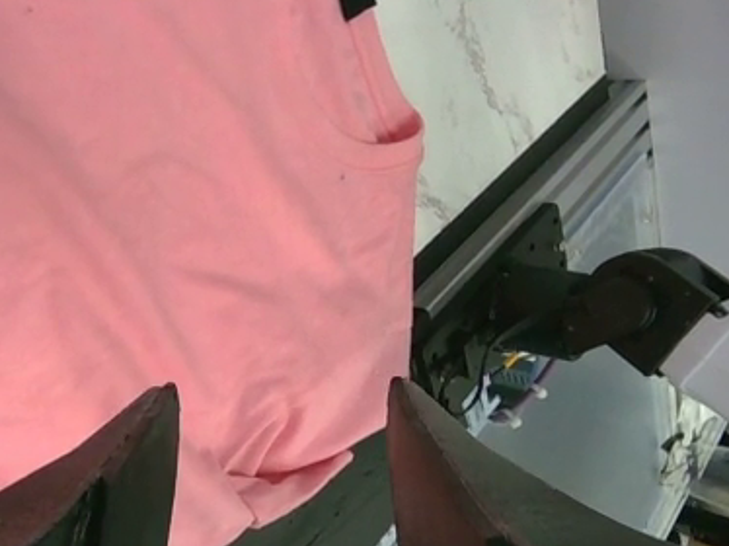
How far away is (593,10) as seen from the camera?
0.654 m

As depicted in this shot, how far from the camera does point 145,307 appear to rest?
0.336 metres

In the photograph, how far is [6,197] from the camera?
281mm

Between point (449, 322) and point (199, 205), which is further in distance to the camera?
point (449, 322)

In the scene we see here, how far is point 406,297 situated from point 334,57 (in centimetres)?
15.5

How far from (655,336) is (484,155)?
16.8 cm

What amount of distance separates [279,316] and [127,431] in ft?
0.951

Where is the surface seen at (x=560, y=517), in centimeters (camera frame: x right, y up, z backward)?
(2.1, -2.7, -8.5)

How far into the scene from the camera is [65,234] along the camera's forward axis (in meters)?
0.302

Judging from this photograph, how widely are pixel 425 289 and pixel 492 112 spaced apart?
13.6 centimetres

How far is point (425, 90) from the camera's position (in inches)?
19.19

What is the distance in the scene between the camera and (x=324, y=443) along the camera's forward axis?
0.425 meters

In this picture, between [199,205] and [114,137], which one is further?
[199,205]

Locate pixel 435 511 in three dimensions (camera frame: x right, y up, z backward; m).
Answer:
(0.009, -0.032, -0.102)

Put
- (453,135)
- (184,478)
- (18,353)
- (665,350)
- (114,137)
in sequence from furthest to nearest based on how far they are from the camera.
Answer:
(453,135) → (665,350) → (184,478) → (114,137) → (18,353)

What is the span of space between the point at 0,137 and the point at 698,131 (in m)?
0.661

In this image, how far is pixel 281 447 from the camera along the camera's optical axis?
1.335ft

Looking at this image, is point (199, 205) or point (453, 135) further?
point (453, 135)

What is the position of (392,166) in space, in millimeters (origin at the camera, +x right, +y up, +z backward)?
(15, 62, -451)

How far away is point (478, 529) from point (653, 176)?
77.5 centimetres

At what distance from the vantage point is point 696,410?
1001 mm

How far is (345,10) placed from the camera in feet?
1.360

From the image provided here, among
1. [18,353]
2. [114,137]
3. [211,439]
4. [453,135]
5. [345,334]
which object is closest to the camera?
[18,353]
